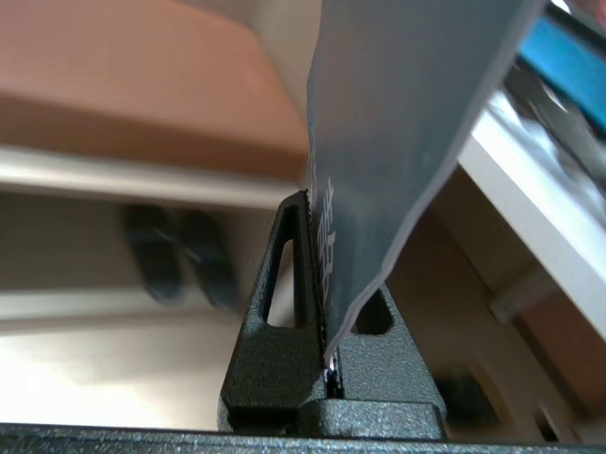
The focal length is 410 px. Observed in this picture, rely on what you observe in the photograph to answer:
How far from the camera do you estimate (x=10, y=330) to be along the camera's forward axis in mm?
733

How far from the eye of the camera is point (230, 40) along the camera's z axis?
0.85 meters

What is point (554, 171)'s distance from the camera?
1.780 feet

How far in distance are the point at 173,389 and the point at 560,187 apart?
78.5cm

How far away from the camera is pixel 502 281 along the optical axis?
67.34 inches

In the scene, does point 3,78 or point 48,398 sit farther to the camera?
point 48,398

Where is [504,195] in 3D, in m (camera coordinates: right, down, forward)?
(0.213, -0.033, 0.448)

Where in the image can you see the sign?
[390,113]

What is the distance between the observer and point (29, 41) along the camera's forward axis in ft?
1.71

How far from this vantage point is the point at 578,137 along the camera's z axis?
0.51m

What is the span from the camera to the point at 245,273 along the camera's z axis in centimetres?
93.9

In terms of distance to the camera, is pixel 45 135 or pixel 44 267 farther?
pixel 44 267

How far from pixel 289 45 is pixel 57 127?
0.50 metres

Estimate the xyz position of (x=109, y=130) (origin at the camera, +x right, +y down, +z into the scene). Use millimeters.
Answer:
(-270, -134, 542)

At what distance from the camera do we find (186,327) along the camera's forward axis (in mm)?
930

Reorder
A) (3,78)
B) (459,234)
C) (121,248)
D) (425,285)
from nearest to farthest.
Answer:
(3,78)
(121,248)
(425,285)
(459,234)

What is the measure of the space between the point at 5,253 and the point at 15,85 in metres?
0.45

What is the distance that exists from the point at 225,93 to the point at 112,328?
54.4 cm
